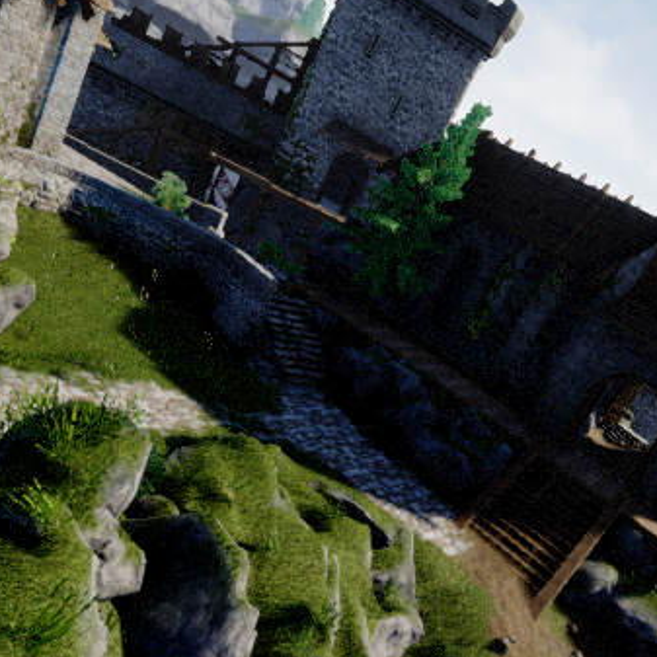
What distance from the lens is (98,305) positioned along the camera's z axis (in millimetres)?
20250

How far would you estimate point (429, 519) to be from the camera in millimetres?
16830

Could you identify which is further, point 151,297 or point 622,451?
point 622,451

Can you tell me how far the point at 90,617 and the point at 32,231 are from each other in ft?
58.9

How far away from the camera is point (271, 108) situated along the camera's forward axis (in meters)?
45.8

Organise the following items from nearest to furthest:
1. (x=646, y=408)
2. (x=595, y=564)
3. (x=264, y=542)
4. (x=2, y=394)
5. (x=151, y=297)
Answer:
(x=264, y=542)
(x=2, y=394)
(x=595, y=564)
(x=151, y=297)
(x=646, y=408)

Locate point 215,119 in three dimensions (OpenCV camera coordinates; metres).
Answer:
(-7.42, -13.99, 44.62)

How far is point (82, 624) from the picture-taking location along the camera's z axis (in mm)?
7130

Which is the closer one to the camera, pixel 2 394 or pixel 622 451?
pixel 2 394

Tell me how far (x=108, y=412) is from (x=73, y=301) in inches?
403

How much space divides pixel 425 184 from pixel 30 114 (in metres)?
14.7

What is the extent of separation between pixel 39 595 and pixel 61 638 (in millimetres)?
519

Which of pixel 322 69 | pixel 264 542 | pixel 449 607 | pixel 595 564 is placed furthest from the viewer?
pixel 322 69

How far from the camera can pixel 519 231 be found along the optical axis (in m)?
26.1

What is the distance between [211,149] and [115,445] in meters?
34.9

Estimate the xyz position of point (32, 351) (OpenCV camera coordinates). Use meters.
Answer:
(-6.76, 0.61, 15.11)

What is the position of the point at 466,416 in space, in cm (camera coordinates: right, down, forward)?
(475, 301, 2060)

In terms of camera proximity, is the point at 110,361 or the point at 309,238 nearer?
the point at 110,361

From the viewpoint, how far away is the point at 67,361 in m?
16.0

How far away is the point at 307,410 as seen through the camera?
20.0 meters

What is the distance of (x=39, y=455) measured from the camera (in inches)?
371

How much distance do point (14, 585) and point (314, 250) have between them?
21.8 meters

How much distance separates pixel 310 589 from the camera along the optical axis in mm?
11079
